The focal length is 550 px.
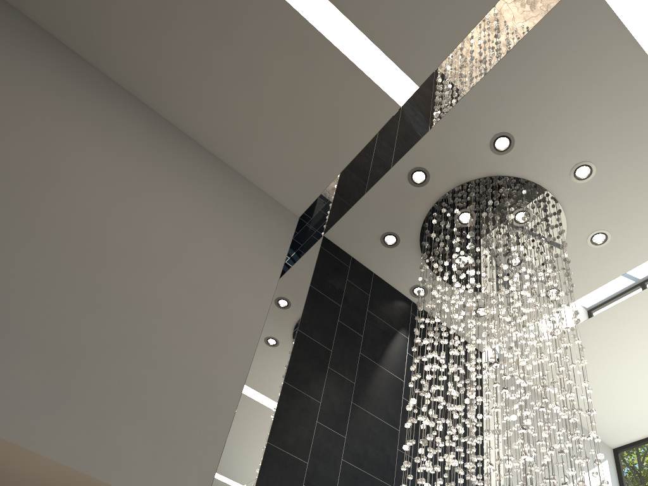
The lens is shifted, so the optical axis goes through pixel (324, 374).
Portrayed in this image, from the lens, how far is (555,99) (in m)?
4.06

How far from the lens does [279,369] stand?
4.27 metres

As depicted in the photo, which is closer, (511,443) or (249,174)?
(249,174)

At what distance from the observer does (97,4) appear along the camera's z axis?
4.08 m

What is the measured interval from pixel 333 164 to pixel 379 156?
407 mm

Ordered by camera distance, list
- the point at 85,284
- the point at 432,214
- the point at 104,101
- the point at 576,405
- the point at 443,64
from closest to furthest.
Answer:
1. the point at 85,284
2. the point at 443,64
3. the point at 104,101
4. the point at 432,214
5. the point at 576,405

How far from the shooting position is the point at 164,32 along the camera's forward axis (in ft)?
13.6

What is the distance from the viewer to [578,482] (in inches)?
136

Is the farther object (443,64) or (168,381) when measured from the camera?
(443,64)

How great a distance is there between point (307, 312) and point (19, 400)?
95.3 inches

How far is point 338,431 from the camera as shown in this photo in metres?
4.38

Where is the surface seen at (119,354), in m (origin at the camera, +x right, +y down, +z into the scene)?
(-1.31, -0.13, 3.49)

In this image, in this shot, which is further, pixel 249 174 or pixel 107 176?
pixel 249 174

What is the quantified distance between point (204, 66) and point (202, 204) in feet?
3.43

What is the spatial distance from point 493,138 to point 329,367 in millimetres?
2260

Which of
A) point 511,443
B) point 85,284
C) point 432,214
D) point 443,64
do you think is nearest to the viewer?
point 85,284

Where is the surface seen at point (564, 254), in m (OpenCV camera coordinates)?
(1.91, -0.95, 4.35)

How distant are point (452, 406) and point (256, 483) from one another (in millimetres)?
1410

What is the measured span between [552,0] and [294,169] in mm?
2277

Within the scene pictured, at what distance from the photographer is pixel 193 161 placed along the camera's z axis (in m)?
4.69

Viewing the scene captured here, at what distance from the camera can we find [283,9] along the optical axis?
3.90 meters

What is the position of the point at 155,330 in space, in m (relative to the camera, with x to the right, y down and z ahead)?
(-1.15, -0.30, 3.73)

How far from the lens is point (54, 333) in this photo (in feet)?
10.8
